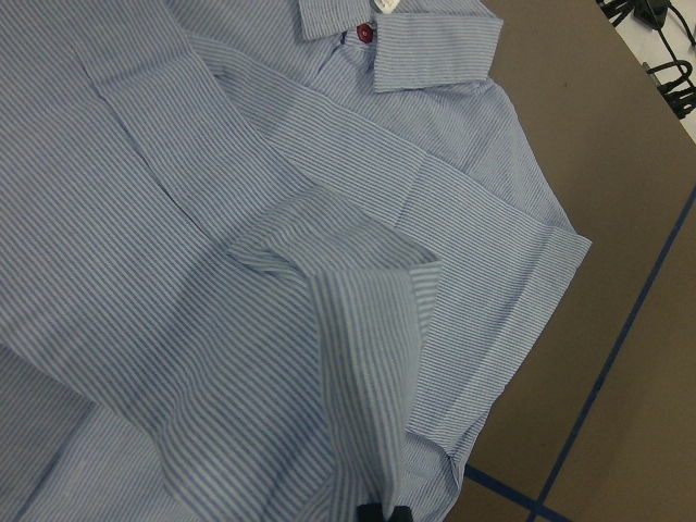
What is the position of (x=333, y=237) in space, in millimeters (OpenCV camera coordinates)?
(-8, -14, 258)

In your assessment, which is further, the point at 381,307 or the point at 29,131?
the point at 29,131

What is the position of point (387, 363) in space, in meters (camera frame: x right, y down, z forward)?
(0.014, 0.035, 0.177)

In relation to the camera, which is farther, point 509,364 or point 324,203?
point 509,364

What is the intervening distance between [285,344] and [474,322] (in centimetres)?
22.1

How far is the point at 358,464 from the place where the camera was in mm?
167

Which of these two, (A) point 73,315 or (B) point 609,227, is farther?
(B) point 609,227

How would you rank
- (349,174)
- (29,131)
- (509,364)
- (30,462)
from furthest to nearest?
(509,364) > (349,174) > (30,462) > (29,131)

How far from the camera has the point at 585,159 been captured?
452 millimetres

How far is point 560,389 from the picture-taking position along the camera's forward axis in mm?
471

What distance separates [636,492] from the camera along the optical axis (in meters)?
0.547

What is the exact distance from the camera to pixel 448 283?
394 millimetres

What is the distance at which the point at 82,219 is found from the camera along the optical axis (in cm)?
24.4

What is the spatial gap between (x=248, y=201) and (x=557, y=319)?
31.7 centimetres

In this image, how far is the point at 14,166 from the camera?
23.9 cm

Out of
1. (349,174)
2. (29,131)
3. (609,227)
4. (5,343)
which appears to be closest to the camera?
(5,343)

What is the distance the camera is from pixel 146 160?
0.262m

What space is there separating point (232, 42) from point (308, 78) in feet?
0.167

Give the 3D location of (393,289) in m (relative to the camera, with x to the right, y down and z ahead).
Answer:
(0.017, 0.010, 0.196)

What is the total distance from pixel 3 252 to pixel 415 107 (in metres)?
0.265

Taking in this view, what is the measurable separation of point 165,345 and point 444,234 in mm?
221

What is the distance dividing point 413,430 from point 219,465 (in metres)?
0.210

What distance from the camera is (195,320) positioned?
0.799ft
